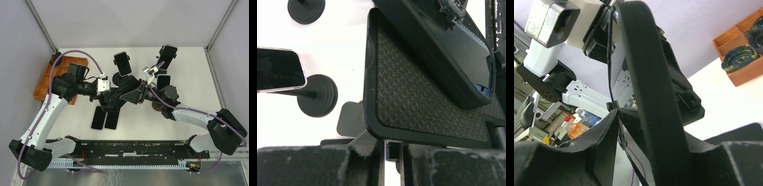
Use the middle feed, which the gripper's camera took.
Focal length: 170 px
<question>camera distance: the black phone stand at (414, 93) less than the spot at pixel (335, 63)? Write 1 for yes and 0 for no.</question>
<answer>1</answer>
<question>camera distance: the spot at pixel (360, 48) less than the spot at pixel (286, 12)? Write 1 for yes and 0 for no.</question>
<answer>1</answer>
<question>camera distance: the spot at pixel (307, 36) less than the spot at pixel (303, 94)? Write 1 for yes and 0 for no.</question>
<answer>0</answer>
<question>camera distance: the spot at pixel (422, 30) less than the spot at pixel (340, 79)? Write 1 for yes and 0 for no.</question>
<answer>1</answer>
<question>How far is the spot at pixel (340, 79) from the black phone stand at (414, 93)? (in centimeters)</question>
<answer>39.2 cm</answer>
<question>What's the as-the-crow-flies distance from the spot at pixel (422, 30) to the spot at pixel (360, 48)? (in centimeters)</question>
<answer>38.3 cm</answer>
